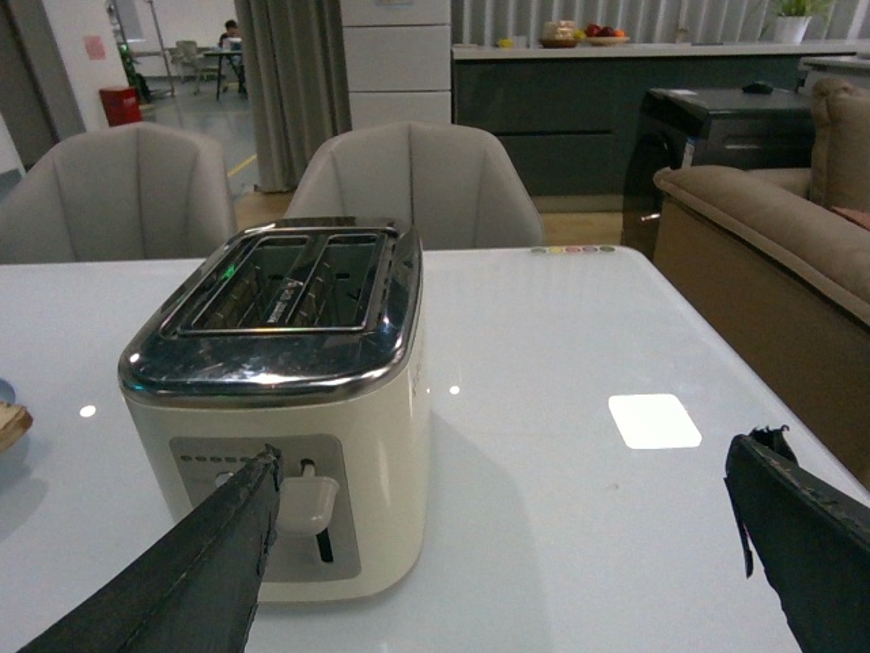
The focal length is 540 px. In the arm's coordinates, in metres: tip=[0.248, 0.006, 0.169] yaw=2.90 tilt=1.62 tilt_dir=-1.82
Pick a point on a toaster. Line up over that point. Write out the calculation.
Toaster: pixel (286, 408)
Going straight down, the gripper lands: below the picture
Offset right in the picture ≈ -0.079 m
Offset up in the picture ≈ 0.124 m
Picture right, in the arm's axes = (cos(yaw), sin(yaw)) = (cos(2.90), sin(2.90)) = (-0.971, 0.239)
Picture up, in the arm's axes = (-sin(yaw), cos(yaw)) = (-0.239, -0.971)
Move = offset right · picture right + offset up · picture up = -0.079 · (-0.971, 0.239) + 0.124 · (-0.239, -0.971) = (0.047, -0.139) m
New position = tip + move = (0.248, 0.006) + (0.047, -0.139) = (0.295, -0.133) m
Length of the move = √(0.047² + (-0.139)²) = 0.147 m
Already lined up (within 0.02 m)? 0.147 ≥ 0.02, so no
